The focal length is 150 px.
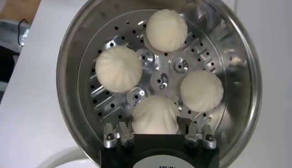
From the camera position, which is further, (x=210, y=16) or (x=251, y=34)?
(x=251, y=34)

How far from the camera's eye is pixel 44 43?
39.1 centimetres

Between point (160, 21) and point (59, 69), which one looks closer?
point (59, 69)

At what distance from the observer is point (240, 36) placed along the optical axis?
24.7 cm

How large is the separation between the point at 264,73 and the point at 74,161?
2.071 ft

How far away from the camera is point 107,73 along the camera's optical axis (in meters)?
0.22

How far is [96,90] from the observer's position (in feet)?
0.82

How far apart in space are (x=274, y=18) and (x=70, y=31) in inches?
28.14

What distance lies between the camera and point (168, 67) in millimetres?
285

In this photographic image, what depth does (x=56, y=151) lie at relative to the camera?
13.91 inches

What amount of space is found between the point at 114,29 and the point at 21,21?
98.8 cm

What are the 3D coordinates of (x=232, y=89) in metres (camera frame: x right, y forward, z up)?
(0.160, 0.279, -0.009)

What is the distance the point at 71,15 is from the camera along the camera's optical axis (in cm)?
41.8

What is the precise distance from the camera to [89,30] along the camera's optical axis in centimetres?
24.0

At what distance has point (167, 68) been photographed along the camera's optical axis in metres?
0.28

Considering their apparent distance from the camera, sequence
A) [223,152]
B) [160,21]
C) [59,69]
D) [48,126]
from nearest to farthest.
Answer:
[59,69] < [223,152] < [160,21] < [48,126]

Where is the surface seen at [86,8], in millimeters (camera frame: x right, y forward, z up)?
(-81, 197, 101)

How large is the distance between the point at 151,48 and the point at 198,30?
0.11m

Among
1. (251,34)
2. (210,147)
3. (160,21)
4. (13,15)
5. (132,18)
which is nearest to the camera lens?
(210,147)

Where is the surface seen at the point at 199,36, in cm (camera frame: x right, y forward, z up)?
(10.6, 30.4, 9.9)

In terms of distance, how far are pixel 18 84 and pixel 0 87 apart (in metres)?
0.62

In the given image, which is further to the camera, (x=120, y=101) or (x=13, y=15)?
(x=13, y=15)

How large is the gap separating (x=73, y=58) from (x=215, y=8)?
24.0cm
